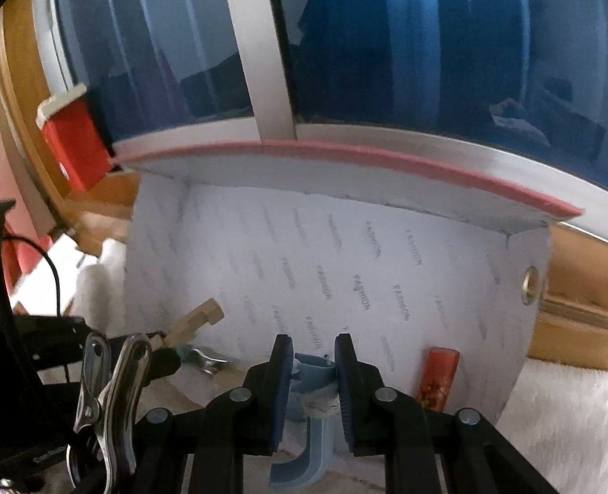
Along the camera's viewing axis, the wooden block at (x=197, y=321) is sixteen centimetres out.
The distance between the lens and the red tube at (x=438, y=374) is thirteen centimetres.
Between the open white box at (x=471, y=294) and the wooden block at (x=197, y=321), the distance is seventeen centimetres.
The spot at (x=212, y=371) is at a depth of twenty centimetres.
